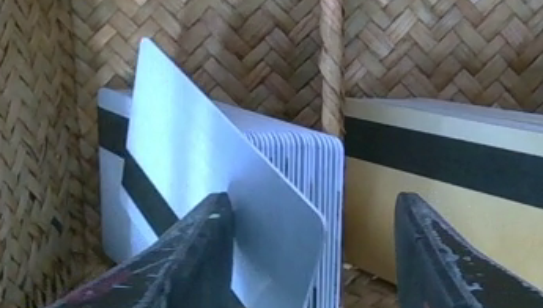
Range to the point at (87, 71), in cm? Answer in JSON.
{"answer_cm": 22.1}
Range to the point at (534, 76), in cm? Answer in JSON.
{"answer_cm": 20.6}
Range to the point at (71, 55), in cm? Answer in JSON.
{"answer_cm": 21.8}
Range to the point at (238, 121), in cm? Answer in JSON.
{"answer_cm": 16.9}
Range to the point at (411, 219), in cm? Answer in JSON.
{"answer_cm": 12.2}
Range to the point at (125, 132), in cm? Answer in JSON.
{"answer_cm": 20.1}
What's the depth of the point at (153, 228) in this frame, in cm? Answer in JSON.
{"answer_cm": 19.0}
